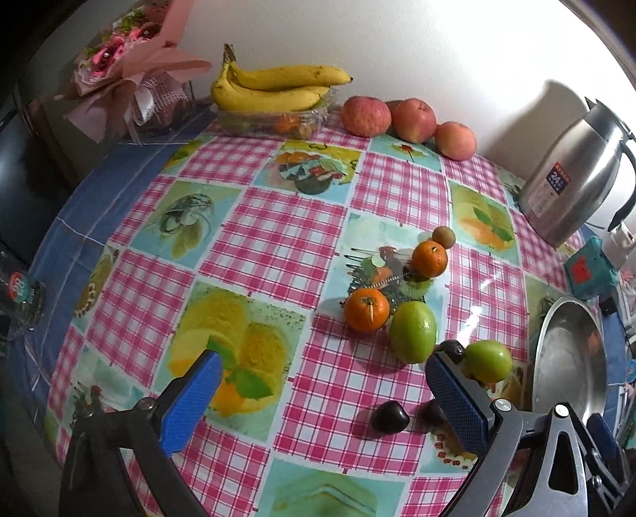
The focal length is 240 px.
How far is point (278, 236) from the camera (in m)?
0.243
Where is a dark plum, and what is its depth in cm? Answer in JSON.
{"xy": [390, 416], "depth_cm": 15.6}
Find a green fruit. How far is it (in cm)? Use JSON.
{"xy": [412, 332], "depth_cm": 17.2}
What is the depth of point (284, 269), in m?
0.227
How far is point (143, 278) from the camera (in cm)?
21.3
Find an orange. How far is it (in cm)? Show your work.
Position in the image: (367, 310)
Edge pixels: (343, 310), (390, 310)
Span in pixels = 390 - 343 = 47 px
Physical span ~ 3.7 cm
Depth = focal length * physical span / span in pixels = 240 * 3.7 / 47 = 18.9 cm
